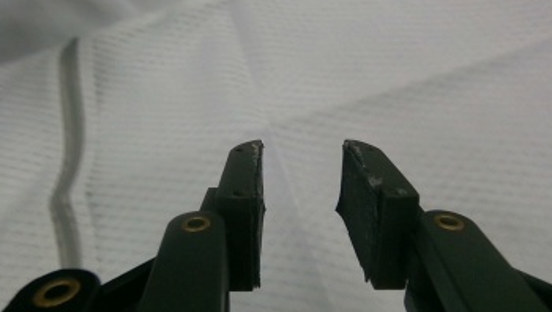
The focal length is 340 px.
Looking at this photo, what's the depth of the spot at <488, 26>? 21.6 cm.
Who's closer to the camera, the spot at <543, 248> or the spot at <106, 166>? The spot at <543, 248>.
Report the depth value at the spot at <123, 200>. 20.0 cm.
How much is the distance from the spot at <543, 248> to the spot at <106, 166>? 23.8 cm.
Checking: how far is the spot at <120, 161> from my camera right now? 21.3 cm.
How far does the camera sit from the spot at <368, 177>? 7.7 cm.
The spot at <161, 117> — depth? 22.4 cm.
what is distance between the spot at <368, 177> and the spot at <488, 26> 20.2 cm.
